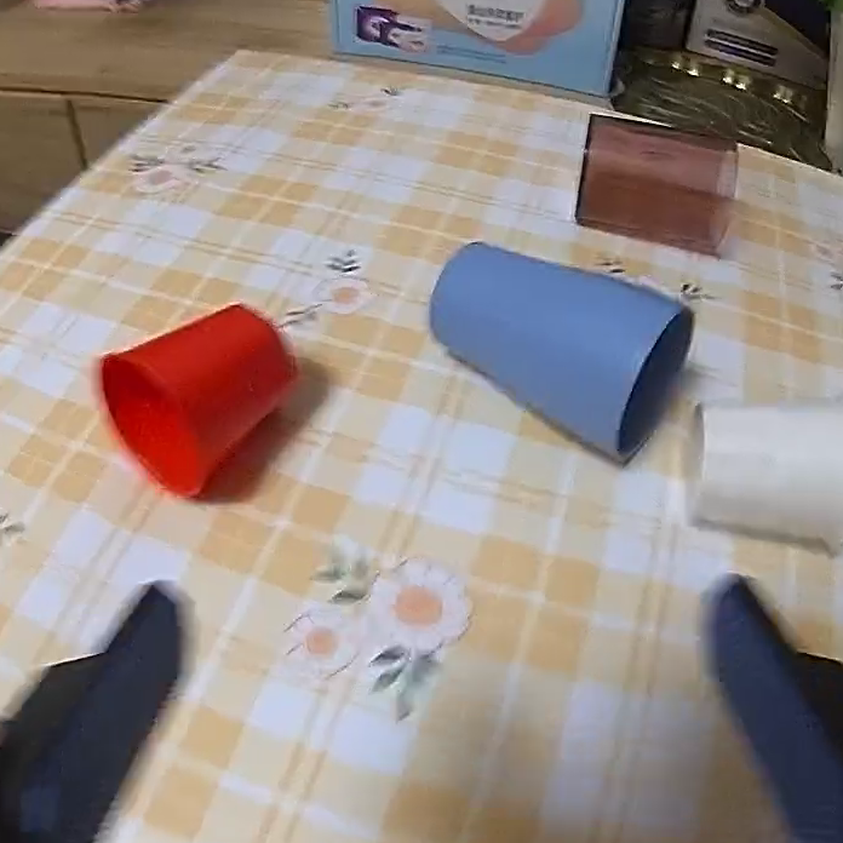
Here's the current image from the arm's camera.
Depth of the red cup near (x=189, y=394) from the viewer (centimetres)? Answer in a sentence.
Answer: The estimated depth of the red cup near (x=189, y=394) from the camera is 26.5 cm.
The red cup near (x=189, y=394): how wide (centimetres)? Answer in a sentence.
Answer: The breadth of the red cup near (x=189, y=394) is about 5.3 cm.
